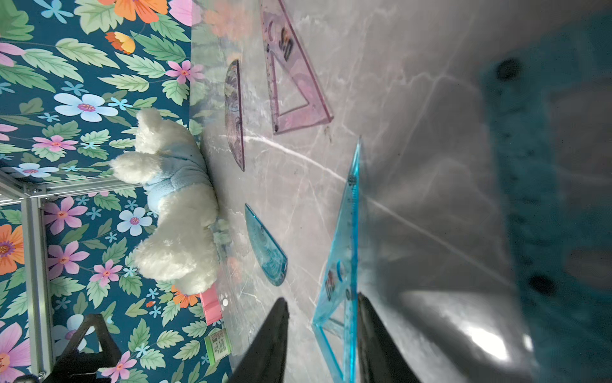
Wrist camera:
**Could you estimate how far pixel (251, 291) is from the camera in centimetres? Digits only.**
29.6

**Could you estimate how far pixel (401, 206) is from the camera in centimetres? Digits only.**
8.4

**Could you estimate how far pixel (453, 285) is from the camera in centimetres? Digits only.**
7.3

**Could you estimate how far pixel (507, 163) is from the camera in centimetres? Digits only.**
5.6

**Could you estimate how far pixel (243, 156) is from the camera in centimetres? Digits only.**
23.0

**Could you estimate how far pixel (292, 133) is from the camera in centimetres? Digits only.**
14.1

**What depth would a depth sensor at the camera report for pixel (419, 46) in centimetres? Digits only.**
6.9

